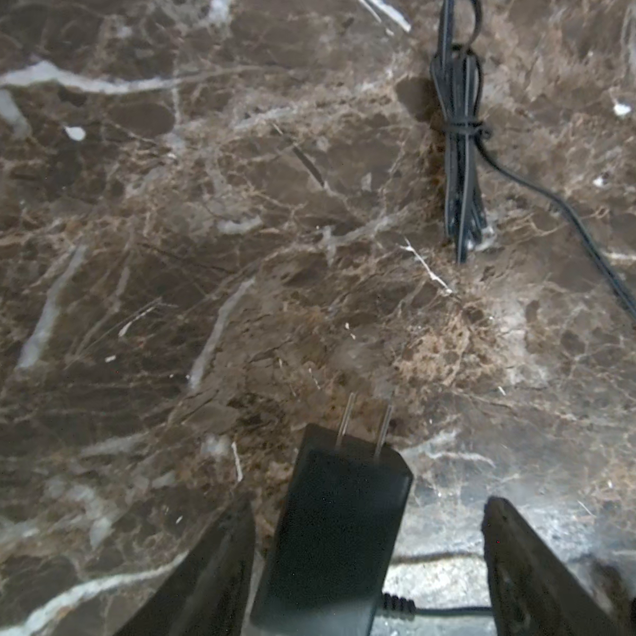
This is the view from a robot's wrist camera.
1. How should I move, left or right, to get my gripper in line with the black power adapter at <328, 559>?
left
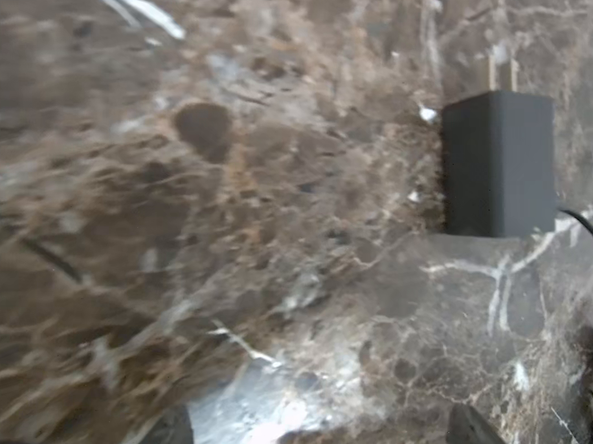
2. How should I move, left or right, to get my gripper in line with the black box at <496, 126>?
right
